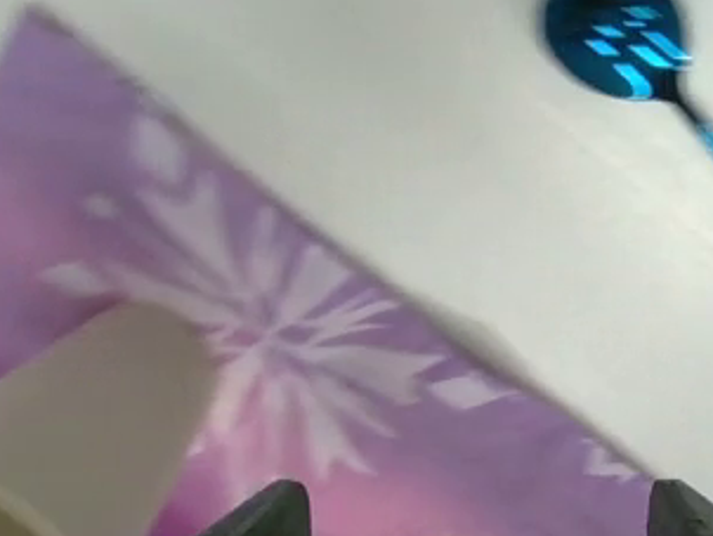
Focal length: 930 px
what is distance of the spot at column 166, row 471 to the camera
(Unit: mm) 347 mm
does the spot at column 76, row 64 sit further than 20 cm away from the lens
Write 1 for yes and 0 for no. 1
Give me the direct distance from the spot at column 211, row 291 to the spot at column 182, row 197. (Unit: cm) 4.0 cm
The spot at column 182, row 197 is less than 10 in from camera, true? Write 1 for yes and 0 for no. 0
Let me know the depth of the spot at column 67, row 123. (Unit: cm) 36.5 cm
